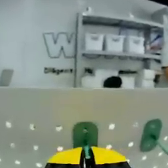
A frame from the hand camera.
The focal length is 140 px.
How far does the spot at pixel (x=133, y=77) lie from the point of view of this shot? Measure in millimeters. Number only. 2424
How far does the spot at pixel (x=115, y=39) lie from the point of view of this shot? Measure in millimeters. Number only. 1991
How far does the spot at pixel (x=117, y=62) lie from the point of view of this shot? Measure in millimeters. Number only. 2645
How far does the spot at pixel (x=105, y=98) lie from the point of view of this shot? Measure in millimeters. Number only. 129
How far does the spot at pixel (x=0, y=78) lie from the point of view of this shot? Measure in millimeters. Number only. 1989
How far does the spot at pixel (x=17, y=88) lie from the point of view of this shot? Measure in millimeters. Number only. 119
